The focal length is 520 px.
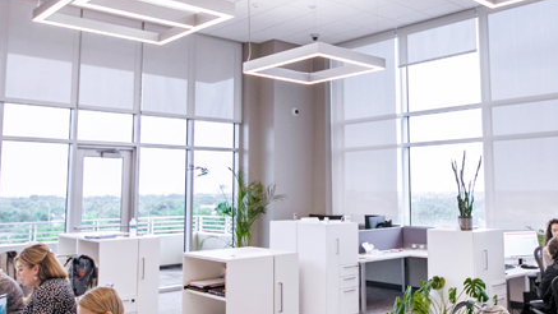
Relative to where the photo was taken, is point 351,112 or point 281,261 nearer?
point 281,261

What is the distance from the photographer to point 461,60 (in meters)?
7.54

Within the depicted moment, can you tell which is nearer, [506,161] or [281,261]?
[281,261]

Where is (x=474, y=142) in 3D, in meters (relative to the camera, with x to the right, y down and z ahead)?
(2.84, -0.20, 7.26)

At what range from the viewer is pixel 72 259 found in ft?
16.1

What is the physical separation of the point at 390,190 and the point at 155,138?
375 centimetres

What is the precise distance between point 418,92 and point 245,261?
5.86 metres

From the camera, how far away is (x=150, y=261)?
5272mm

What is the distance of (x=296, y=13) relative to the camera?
770cm

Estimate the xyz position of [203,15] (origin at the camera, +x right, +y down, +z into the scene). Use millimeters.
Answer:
(-727, -1402, 5373)

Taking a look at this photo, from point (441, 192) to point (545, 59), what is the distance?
2.33 metres

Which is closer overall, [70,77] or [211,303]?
[211,303]

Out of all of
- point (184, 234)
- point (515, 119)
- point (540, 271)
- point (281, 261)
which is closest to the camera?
point (281, 261)

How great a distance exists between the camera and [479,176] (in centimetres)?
707

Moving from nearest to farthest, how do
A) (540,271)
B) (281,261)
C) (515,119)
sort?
(281,261) → (540,271) → (515,119)

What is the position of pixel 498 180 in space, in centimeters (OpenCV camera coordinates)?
(305, 33, 689)

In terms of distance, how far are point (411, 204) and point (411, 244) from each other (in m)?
0.73

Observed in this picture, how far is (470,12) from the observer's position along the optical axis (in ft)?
24.3

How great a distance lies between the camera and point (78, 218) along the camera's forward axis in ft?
23.9

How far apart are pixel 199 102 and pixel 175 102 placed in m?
0.42

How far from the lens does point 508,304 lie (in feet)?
17.5

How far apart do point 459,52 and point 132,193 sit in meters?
5.25

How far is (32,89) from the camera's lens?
7.06 meters
